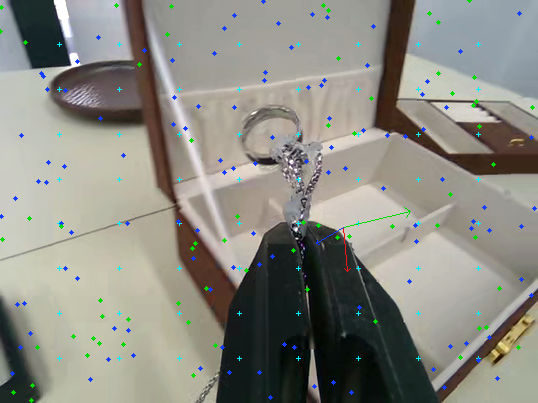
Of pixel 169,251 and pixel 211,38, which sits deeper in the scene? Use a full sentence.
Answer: Depth comparison of pixel 169,251 and pixel 211,38: the farther is pixel 169,251.
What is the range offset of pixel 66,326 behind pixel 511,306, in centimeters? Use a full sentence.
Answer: How much farther pixel 66,326 is than pixel 511,306 from the camera: 3.2cm.
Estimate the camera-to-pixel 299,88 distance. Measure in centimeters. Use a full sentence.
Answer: From where the picture was taken, pixel 299,88 is about 26.8cm away.
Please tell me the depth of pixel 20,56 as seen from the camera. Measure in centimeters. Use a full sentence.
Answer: Along the camera's viewing axis, pixel 20,56 is 66.3cm out.
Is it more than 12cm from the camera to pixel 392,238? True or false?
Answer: True
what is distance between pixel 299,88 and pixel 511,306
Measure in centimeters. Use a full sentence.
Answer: The actual distance between pixel 299,88 and pixel 511,306 is close to 20.4cm.
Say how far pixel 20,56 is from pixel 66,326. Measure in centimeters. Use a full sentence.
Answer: Pixel 20,56 and pixel 66,326 are 69.9cm apart.
